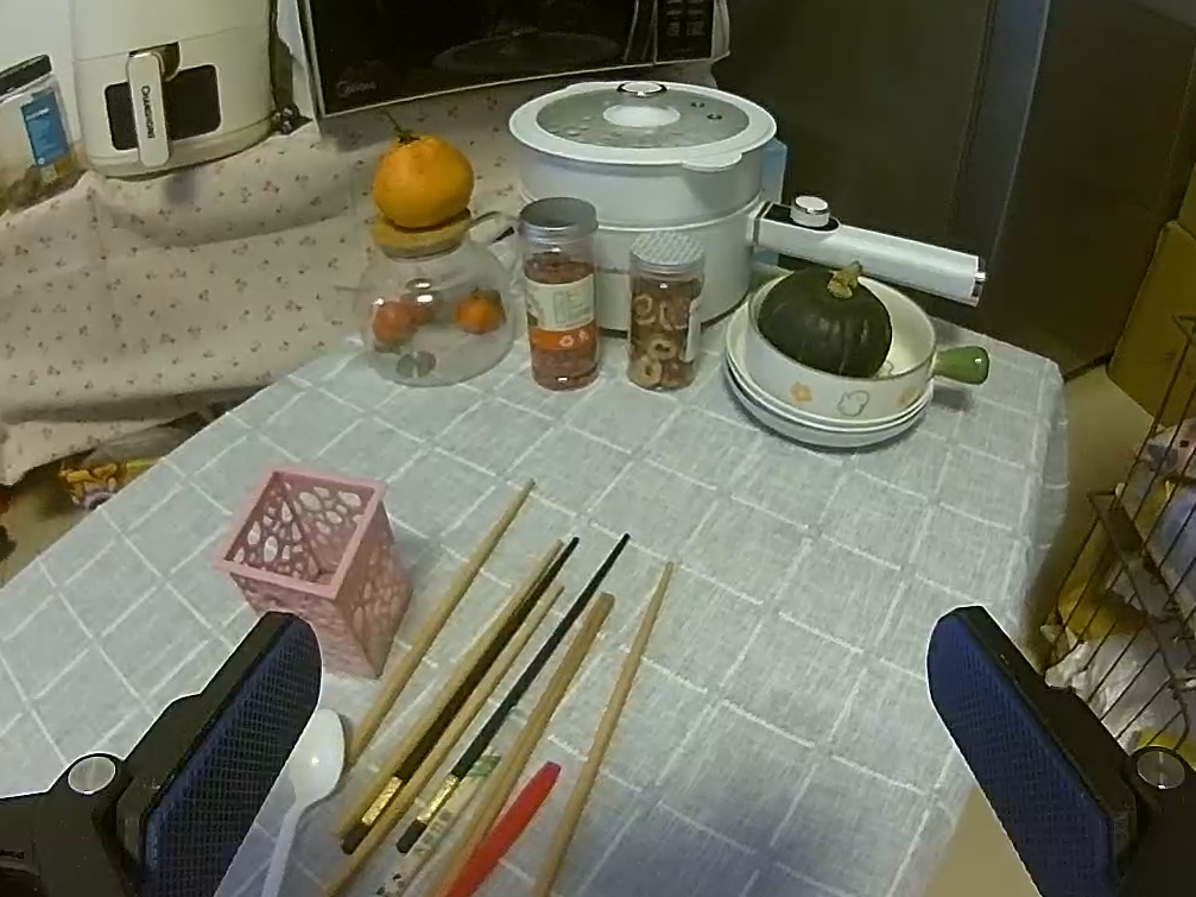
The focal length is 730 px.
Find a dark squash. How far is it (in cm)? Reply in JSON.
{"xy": [823, 318], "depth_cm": 50.5}
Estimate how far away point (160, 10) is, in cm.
53.5
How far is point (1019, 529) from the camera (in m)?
0.48
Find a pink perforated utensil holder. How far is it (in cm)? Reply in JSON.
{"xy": [309, 549], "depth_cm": 41.5}
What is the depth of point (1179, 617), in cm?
42.6
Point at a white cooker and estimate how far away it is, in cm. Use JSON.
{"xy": [658, 152], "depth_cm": 53.8}
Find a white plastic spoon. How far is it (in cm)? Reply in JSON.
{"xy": [315, 764], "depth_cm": 34.4}
